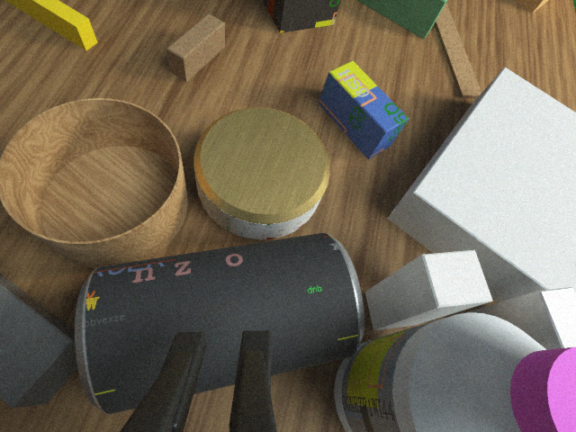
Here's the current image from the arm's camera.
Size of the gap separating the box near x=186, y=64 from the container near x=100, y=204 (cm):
7
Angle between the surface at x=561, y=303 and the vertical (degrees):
90
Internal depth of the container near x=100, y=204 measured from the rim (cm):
4
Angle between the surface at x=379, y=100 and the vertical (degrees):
90
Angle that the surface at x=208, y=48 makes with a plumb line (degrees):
0
